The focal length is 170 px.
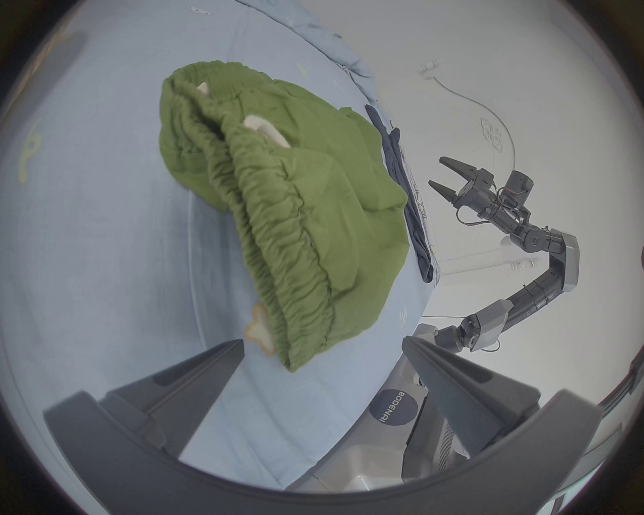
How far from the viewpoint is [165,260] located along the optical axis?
76 millimetres

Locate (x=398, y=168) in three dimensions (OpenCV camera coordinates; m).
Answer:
(0.296, -0.349, 0.601)

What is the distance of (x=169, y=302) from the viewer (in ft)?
0.240

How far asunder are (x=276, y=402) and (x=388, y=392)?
9.13 inches

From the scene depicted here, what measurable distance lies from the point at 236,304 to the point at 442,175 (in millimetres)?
1085

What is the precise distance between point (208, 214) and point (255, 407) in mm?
133

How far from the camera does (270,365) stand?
10.9cm

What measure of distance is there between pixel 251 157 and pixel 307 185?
3.3 centimetres

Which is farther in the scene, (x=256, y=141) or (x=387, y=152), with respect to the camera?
(x=387, y=152)

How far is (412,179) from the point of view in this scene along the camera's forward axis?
866 millimetres

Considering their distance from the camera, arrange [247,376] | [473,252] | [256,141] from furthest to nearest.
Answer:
1. [473,252]
2. [247,376]
3. [256,141]

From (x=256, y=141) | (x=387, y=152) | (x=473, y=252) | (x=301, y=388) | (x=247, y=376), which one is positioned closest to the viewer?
(x=256, y=141)

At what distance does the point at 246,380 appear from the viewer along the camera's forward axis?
9.3 cm

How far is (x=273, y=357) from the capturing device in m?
0.112

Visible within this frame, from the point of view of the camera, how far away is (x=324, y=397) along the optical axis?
0.135m

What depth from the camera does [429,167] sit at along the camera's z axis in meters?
0.816

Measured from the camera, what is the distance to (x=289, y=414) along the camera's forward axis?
10.6 centimetres

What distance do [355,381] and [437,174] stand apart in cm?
104.3

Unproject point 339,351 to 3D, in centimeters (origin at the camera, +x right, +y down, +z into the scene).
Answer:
(1.8, 9.7, 16.5)

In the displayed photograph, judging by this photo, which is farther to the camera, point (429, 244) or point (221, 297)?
point (429, 244)

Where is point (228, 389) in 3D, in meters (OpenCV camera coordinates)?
(-0.058, 0.081, 0.083)

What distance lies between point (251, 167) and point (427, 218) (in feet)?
3.275

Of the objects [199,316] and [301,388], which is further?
[301,388]
